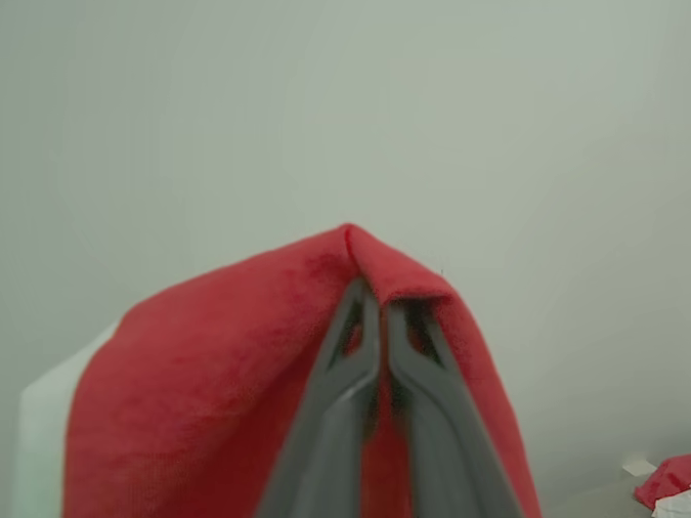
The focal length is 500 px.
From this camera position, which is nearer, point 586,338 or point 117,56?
point 117,56

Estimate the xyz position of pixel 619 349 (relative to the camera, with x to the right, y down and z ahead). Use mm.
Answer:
(534, 177, 938)

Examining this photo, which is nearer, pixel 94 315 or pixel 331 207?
pixel 94 315

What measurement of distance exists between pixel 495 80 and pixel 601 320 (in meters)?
0.497

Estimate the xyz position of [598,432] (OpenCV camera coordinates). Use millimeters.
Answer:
(510, 351, 974)

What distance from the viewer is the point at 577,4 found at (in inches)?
27.77

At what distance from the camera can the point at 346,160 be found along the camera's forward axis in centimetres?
63.5

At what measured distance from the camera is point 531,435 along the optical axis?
0.895 m

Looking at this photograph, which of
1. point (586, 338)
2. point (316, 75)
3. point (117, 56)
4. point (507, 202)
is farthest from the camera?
point (586, 338)

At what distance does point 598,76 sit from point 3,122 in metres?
0.789

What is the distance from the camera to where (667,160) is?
857 mm

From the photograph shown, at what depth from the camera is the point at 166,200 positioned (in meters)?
0.564

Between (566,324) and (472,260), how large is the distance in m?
0.255

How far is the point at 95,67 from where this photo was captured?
0.508 metres

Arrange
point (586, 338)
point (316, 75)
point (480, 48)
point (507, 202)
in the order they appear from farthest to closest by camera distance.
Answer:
point (586, 338) > point (507, 202) > point (480, 48) > point (316, 75)

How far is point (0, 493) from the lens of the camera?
0.559m

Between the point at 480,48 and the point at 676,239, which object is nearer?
the point at 480,48

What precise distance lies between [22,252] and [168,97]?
219 millimetres

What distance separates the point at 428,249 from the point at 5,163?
0.509m

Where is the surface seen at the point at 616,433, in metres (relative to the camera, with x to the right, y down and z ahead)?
(0.563, 0.364, 1.000)

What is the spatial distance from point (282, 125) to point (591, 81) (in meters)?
0.499

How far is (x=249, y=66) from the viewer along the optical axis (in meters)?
0.565

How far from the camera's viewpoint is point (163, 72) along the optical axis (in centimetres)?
53.3
